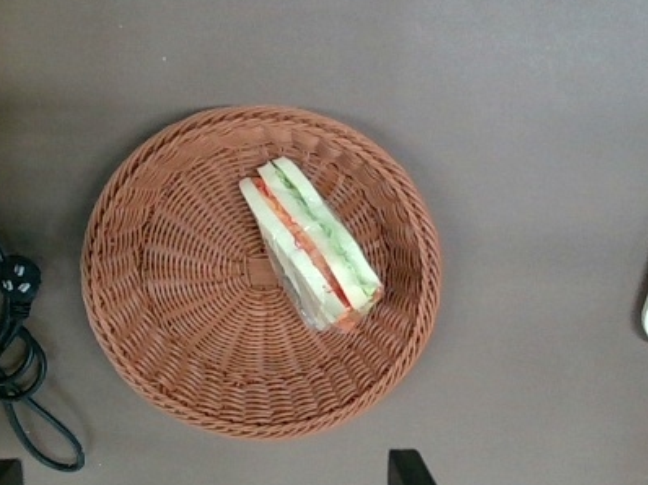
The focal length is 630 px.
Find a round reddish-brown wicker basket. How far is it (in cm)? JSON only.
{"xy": [170, 323], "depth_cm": 56.9}
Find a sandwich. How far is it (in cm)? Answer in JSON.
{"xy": [311, 244], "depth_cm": 46.8}
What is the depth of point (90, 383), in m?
0.602
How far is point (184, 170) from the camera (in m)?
0.529
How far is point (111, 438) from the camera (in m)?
0.621
